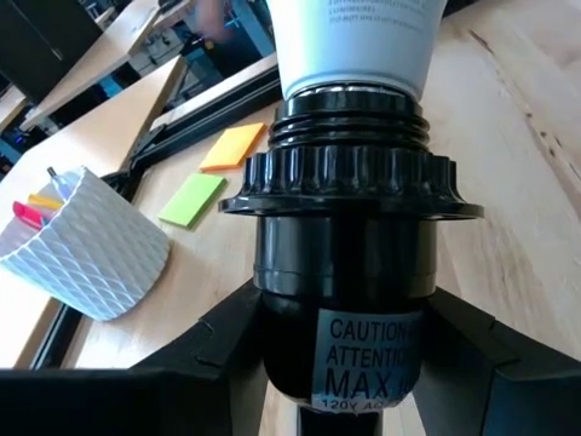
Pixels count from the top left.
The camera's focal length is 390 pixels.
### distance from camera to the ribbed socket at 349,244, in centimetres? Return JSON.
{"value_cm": 7.3}

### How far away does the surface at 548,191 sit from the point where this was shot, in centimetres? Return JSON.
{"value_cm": 25.3}

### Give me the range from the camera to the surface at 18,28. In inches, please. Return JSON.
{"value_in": 89.1}

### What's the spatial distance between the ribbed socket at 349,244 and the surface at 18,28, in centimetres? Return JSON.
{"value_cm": 289.4}

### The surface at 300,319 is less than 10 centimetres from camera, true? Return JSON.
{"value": true}

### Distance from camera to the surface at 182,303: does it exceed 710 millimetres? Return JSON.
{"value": false}

